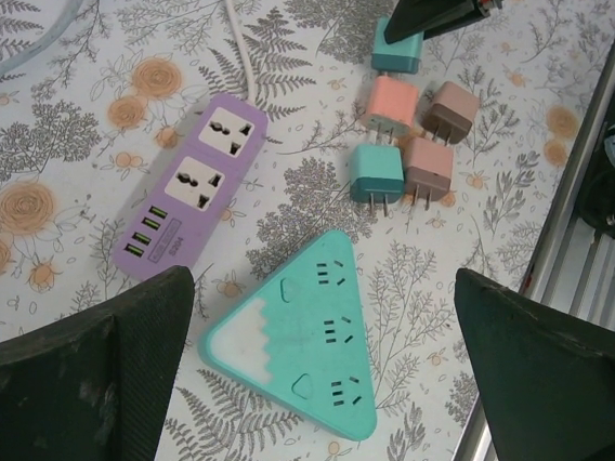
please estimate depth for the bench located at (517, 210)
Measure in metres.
0.402
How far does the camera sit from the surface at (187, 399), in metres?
0.307
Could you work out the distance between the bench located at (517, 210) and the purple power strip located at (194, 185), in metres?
0.299
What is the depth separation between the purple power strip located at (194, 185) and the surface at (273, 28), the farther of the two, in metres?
0.083
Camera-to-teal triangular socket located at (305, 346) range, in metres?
0.293
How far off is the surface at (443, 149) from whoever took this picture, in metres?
0.372
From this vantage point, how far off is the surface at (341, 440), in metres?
0.319
